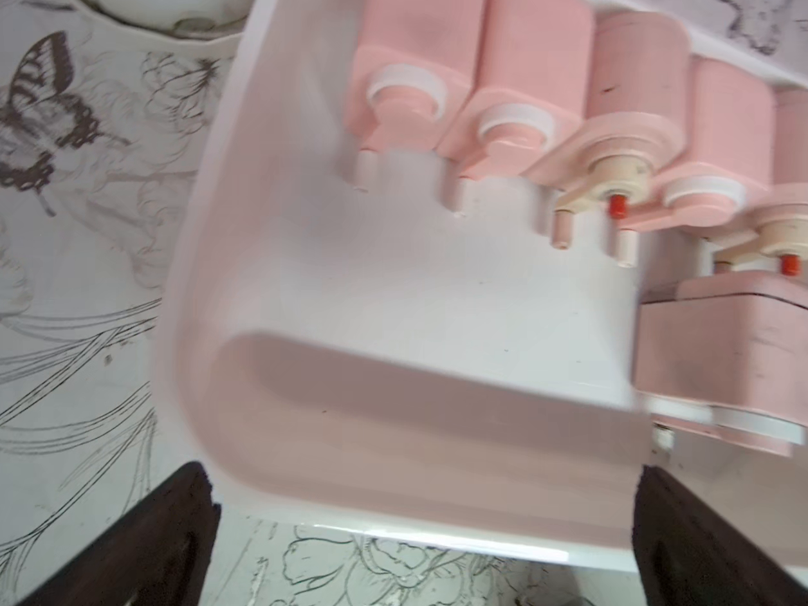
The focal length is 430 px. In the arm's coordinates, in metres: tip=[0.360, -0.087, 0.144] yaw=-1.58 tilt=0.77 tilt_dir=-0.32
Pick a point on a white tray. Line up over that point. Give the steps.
White tray: pixel (391, 374)
Going straight down, the gripper lands at: (351, 420)
Error right in the image ≈ 0.019 m
Error up in the image ≈ 0.020 m
Image right, in the arm's axes = (cos(yaw), sin(yaw)) = (cos(-1.58), sin(-1.58)) = (-0.009, -1.000)
Image up, in the arm's axes = (-sin(yaw), cos(yaw)) = (1.000, -0.009)
Move = error right · image right + error up · image up = 0.019 · (-0.009, -1.000) + 0.020 · (1.000, -0.009) = (0.020, -0.019) m
Target = tip + move = (0.360, -0.087) + (0.020, -0.019) = (0.380, -0.106) m
Distance to move = √(0.020² + (-0.019)²) = 0.028 m
Lined up already (within 0.02 m)? 0.028 ≥ 0.02, so no
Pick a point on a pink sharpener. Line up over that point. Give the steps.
Pink sharpener: pixel (734, 350)
Going straight down, the gripper lands at: (351, 420)
Error right in the image ≈ 0.168 m
Error up in the image ≈ 0.030 m
Image right, in the arm's axes = (cos(yaw), sin(yaw)) = (cos(-1.58), sin(-1.58)) = (-0.009, -1.000)
Image up, in the arm's axes = (-sin(yaw), cos(yaw)) = (1.000, -0.009)
Move = error right · image right + error up · image up = 0.168 · (-0.009, -1.000) + 0.030 · (1.000, -0.009) = (0.028, -0.168) m
Target = tip + move = (0.360, -0.087) + (0.028, -0.168) = (0.388, -0.255) m
Distance to move = √(0.028² + (-0.168)²) = 0.170 m
Lined up already (within 0.02 m)? 0.170 ≥ 0.02, so no
